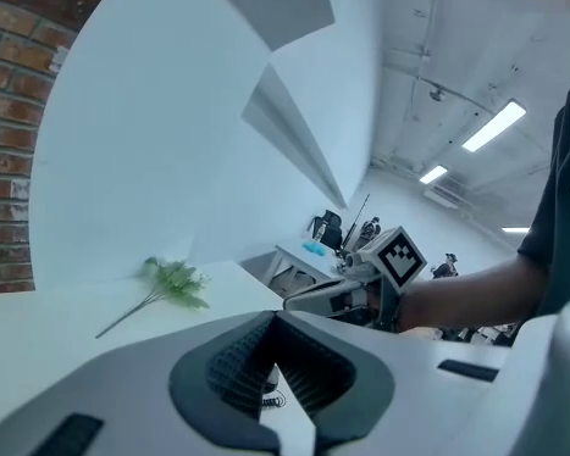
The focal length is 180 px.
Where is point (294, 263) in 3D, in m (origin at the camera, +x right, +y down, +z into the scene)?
(0.070, 0.254, 1.282)

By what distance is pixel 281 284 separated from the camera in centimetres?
234.4

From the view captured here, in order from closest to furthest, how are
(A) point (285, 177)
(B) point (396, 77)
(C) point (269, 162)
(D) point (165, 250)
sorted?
(D) point (165, 250), (C) point (269, 162), (A) point (285, 177), (B) point (396, 77)

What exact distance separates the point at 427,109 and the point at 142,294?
3.77m

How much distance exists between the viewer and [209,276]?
577 mm

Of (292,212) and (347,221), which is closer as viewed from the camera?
(292,212)

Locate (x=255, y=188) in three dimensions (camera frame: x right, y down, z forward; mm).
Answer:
(-169, -231, 1043)

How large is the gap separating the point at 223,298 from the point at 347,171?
232.6 centimetres

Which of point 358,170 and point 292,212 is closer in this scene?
point 292,212

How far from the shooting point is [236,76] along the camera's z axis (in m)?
0.36

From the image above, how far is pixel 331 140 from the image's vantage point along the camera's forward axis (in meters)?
1.29

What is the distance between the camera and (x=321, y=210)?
286.8 centimetres

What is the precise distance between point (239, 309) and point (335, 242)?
1.96 m

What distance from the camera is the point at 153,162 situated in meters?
0.32

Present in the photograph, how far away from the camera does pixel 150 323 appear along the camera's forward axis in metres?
0.31

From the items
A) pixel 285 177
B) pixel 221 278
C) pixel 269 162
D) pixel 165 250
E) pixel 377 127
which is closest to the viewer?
pixel 165 250

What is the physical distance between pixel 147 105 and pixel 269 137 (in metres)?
0.73

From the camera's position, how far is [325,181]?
223.8cm

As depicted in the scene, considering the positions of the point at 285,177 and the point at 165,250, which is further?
the point at 285,177

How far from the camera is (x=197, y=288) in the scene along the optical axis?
0.43m

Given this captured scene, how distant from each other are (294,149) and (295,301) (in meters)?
1.17

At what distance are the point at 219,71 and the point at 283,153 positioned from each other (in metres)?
0.81

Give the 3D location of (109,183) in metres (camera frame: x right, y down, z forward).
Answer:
(-0.327, -0.082, 0.253)
